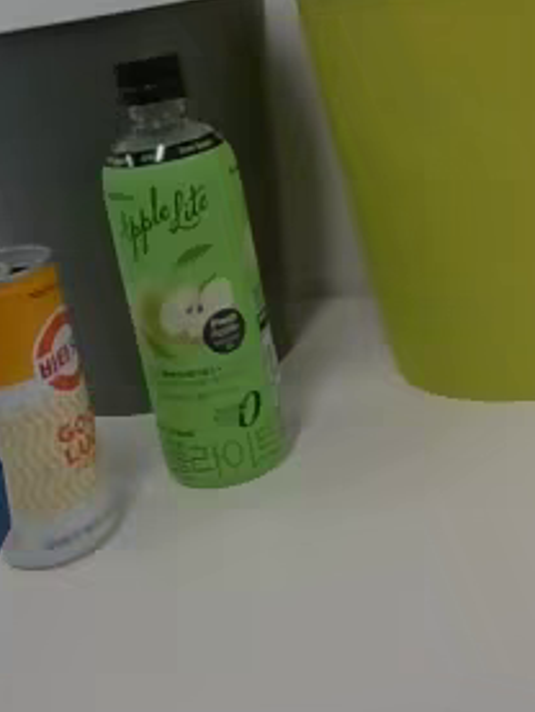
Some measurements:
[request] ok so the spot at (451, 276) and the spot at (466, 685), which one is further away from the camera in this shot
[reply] Between the spot at (451, 276) and the spot at (466, 685), the greater distance from the camera belongs to the spot at (451, 276).
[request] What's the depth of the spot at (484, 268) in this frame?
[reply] As far as I can tell, the spot at (484, 268) is 493 mm from the camera.
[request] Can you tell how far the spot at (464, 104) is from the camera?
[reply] The range from the camera to the spot at (464, 104) is 453 mm.
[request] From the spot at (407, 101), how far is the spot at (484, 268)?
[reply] In the real scene, the spot at (407, 101) and the spot at (484, 268) are separated by 92 mm, point to point.
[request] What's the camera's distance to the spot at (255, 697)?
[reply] The spot at (255, 697) is at a depth of 370 mm.
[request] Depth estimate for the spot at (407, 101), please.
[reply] The distance between the lens and the spot at (407, 101) is 464 mm.
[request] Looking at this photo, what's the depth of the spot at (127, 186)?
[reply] The camera sees the spot at (127, 186) at a depth of 453 mm.
